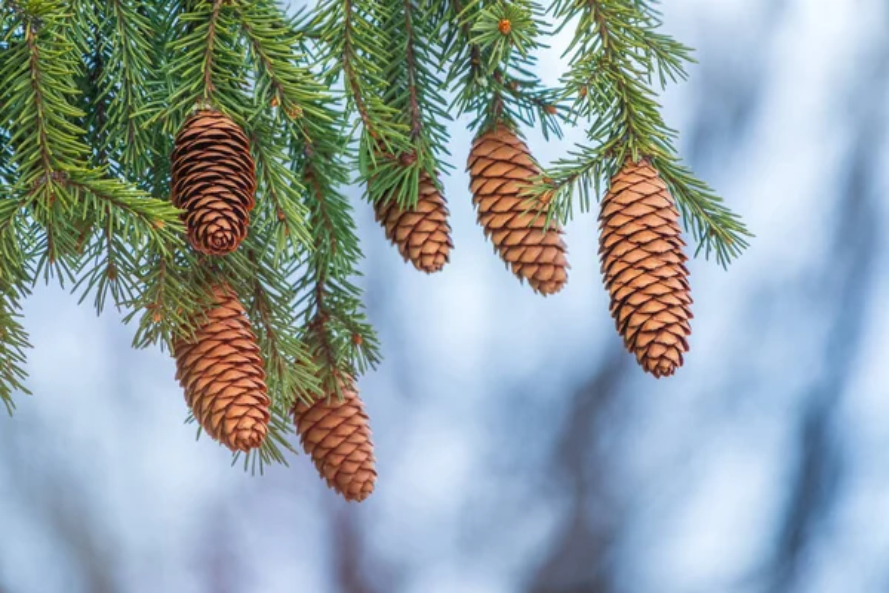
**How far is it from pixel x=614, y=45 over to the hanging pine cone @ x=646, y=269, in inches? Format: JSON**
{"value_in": 4.7}

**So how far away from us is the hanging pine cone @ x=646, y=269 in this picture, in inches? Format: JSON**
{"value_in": 29.5}

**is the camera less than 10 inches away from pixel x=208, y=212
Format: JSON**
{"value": false}

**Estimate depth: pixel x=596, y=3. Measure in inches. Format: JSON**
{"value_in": 30.8}

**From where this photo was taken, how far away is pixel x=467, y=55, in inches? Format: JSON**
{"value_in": 32.9}

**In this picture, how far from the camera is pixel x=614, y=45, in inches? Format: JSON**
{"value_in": 30.8}

